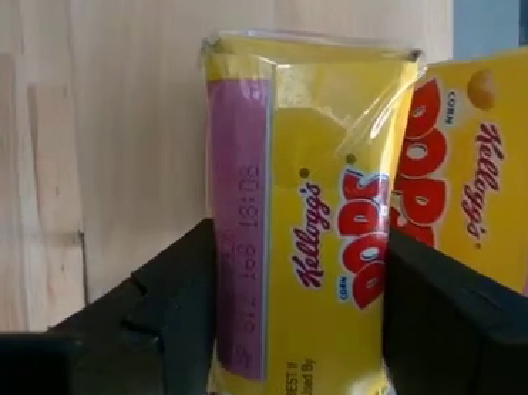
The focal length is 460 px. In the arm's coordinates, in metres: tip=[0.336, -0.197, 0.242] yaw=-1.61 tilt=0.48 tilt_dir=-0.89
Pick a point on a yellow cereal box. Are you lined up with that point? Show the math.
Yellow cereal box: pixel (308, 91)
Where the gripper would land: (190, 188)
Gap right in the image ≈ -0.011 m (measured parallel to the ground, though from here the point appears right of the landing spot)
Gap up in the image ≈ 0.032 m
Image right, in the arm's axes = (cos(yaw), sin(yaw)) = (cos(-1.61), sin(-1.61)) = (-0.039, -0.999)
Image up, in the arm's axes = (-sin(yaw), cos(yaw)) = (0.999, -0.039)
Move = gap right × image right + gap up × image up = -0.011 × (-0.039, -0.999) + 0.032 × (0.999, -0.039) = (0.032, 0.010) m
New position = tip + move = (0.336, -0.197) + (0.032, 0.010) = (0.368, -0.187) m
Distance to move = √(0.032² + 0.010²) = 0.034 m
Lined up (within 0.02 m)? 0.034 ≥ 0.02, so no
